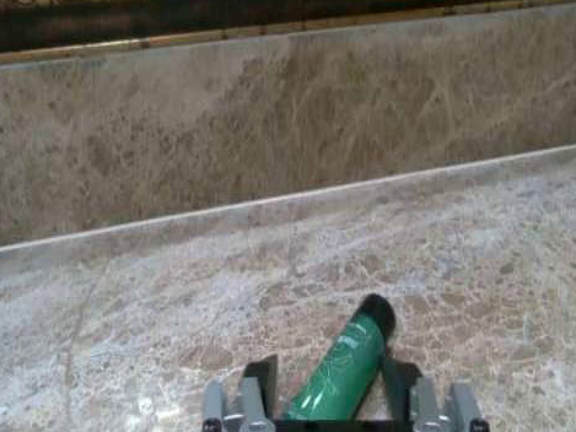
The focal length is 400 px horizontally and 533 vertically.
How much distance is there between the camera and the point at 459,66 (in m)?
0.434

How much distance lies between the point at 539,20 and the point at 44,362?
0.532m

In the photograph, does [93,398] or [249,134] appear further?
[249,134]

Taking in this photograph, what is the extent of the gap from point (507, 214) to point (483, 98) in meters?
0.124

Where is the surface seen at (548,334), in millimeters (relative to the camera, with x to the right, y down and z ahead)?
(176, 60, 255)

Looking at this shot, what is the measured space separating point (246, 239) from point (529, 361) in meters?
0.239

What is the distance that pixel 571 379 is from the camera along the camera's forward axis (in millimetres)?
226

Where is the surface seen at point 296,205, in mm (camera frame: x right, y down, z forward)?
(10, -8, 420)

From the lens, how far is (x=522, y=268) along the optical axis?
0.311 m

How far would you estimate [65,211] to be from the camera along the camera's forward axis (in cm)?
40.0

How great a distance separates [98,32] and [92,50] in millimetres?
14

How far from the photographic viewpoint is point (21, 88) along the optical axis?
36.6 centimetres

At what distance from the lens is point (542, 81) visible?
18.08 inches

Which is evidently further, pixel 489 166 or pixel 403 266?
pixel 489 166

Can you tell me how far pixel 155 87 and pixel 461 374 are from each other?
31.8 cm

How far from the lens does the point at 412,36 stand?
0.418 m

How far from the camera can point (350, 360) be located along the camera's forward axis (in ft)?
0.720

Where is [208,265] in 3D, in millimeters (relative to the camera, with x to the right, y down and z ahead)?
(-68, 32, 343)

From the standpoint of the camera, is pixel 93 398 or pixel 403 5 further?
pixel 403 5

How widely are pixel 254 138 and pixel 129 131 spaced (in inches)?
4.68

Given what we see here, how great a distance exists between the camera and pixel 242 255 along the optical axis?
0.354 meters
